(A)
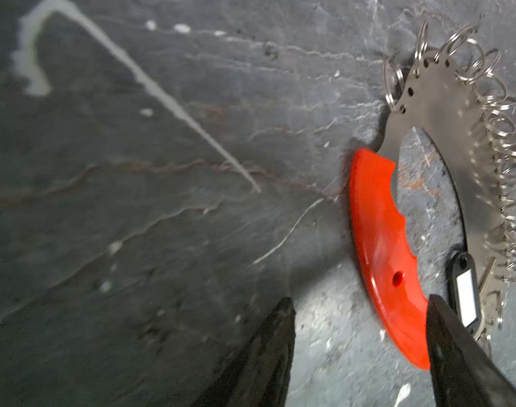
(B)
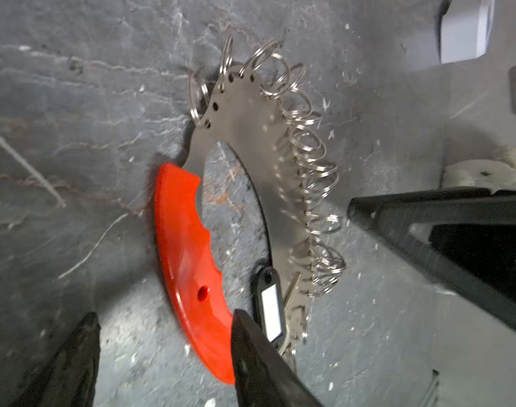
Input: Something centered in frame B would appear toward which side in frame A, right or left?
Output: right
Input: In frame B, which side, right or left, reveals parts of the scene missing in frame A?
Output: right
